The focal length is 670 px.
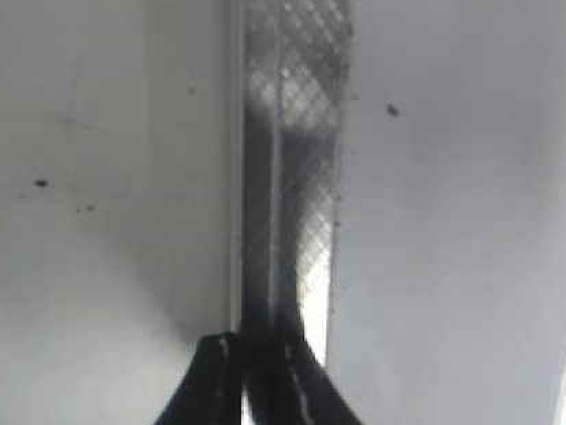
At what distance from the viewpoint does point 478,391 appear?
13.5cm

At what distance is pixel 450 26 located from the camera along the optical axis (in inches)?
4.21

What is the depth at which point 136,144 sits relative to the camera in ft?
0.345

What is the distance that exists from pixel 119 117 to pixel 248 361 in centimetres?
4.8

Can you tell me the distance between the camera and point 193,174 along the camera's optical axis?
4.27 inches

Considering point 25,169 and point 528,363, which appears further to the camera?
point 528,363

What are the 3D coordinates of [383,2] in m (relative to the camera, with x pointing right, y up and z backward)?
(0.015, 0.032, -0.103)

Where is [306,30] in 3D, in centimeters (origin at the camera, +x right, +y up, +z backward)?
(0.3, 2.7, -10.2)

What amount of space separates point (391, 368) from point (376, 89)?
5.3cm

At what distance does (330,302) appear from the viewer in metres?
0.120

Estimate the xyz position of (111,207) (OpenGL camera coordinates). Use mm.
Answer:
(-28, 1, -108)

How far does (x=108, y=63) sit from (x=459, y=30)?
5.4 centimetres

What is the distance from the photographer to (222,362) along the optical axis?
0.105 metres

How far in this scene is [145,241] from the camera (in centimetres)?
11.2

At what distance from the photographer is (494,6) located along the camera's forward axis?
10.8 centimetres

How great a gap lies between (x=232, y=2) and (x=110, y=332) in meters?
0.061

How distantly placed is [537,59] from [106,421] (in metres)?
0.100

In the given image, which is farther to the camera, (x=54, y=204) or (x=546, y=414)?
(x=546, y=414)

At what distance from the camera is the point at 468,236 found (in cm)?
12.1

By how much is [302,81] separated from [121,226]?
3.8 centimetres
